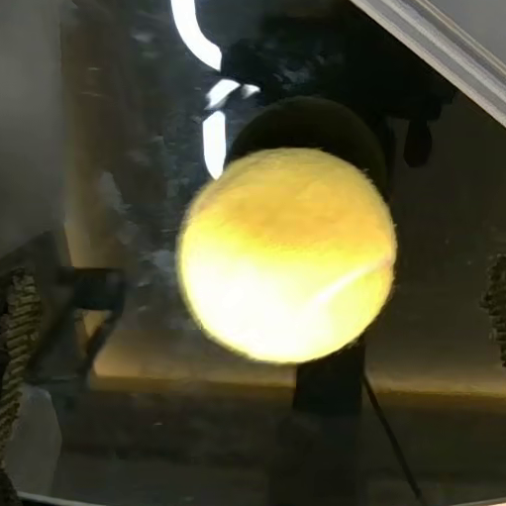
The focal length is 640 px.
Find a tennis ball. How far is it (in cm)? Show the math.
Pixel: (286, 235)
Endpoints: (177, 255), (394, 255)
Size in the image = 394 - 177 = 217 px
Actual size ≈ 6.2 cm
Depth = focal length * actual size / size in the image = 640 * 6.2 / 217 = 18.3 cm
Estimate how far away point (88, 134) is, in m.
0.225
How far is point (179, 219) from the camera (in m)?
0.235
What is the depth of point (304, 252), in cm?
17.0
